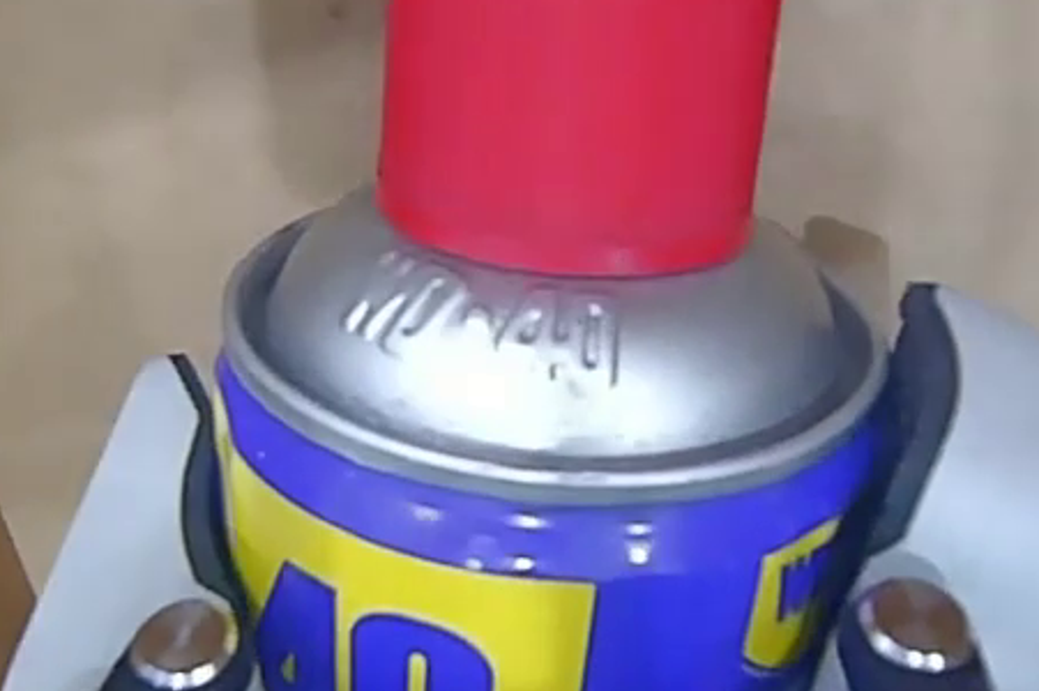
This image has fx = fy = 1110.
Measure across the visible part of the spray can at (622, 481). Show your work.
Physical size: about 5.5 cm
Opposite edges: (226, 481), (869, 481)
Apparent size = 869 - 226 = 643 px
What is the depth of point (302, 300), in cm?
9.5
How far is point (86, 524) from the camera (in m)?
0.101
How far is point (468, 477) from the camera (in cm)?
8.3
